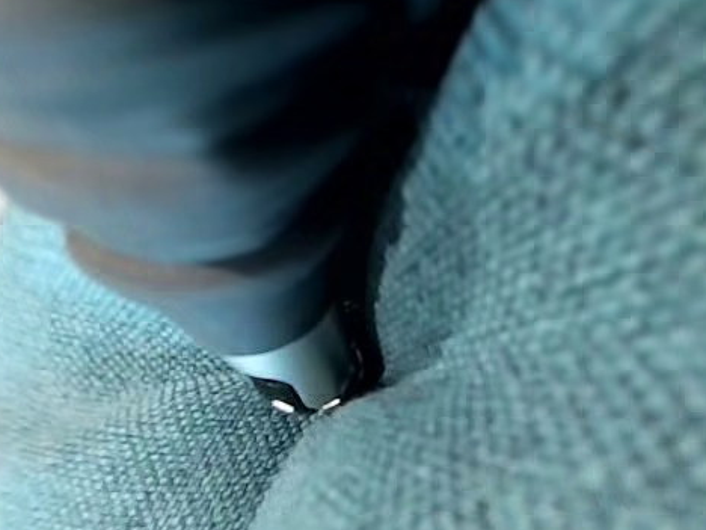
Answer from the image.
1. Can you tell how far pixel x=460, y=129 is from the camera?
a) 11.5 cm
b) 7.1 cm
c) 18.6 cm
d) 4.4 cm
b
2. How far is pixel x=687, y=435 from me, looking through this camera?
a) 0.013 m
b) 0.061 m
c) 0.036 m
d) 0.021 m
b
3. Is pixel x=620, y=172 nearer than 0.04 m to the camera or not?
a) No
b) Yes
a
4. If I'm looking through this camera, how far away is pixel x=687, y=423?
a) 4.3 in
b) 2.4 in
b
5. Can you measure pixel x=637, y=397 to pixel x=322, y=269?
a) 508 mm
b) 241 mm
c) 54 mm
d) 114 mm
c
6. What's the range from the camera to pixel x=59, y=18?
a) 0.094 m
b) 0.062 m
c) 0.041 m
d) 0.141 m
c
